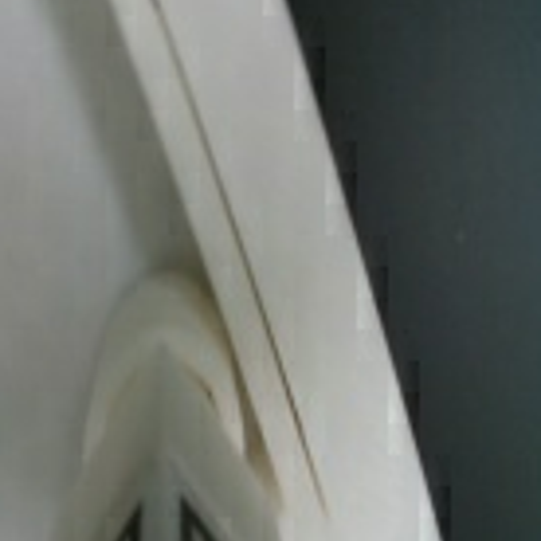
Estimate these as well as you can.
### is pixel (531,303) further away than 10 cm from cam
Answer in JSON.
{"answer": true}

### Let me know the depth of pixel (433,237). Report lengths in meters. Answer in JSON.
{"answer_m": 0.160}

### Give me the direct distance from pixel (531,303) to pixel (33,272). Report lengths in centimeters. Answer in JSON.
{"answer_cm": 12.6}

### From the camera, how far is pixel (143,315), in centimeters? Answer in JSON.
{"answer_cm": 13.7}

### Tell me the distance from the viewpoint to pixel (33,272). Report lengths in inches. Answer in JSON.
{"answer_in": 5.6}

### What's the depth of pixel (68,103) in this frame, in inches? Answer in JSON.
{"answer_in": 5.5}

